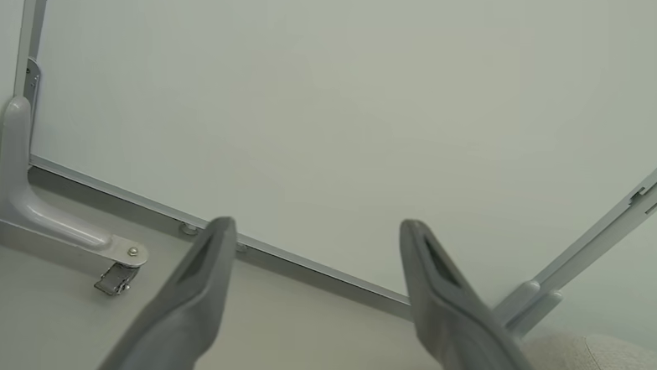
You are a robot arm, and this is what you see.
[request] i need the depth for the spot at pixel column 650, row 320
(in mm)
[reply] Close to 938 mm.
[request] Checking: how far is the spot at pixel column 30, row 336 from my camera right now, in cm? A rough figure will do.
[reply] About 49 cm from the camera.
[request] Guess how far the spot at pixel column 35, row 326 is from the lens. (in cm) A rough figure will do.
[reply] 50 cm or so.
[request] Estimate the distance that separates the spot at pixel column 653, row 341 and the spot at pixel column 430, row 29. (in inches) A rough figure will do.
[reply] About 39 in.
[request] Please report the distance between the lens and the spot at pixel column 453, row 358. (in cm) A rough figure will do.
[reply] 7 cm.
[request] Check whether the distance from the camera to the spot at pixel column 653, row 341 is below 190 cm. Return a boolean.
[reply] true
